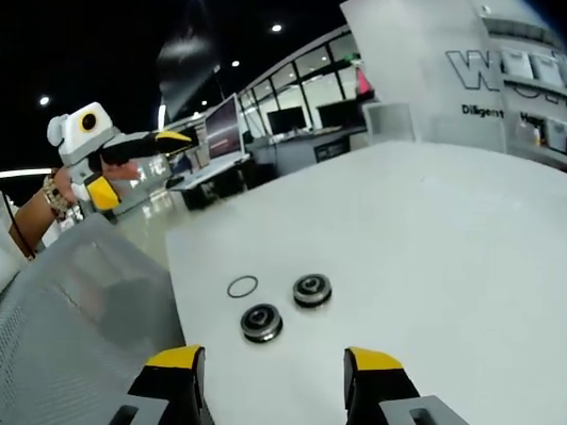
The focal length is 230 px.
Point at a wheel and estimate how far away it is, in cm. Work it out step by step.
Pixel: (262, 322)
Edge pixels: (241, 330), (281, 317)
Apparent span = √((281 - 241)² + (330 - 317)²) = 42 px
Actual span ≈ 4.2 cm
Depth = focal length · actual span / apparent span = 230 · 4.2 / 42 = 23.0 cm
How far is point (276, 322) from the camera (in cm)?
21.0
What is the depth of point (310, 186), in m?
0.620
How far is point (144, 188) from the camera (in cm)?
499.7
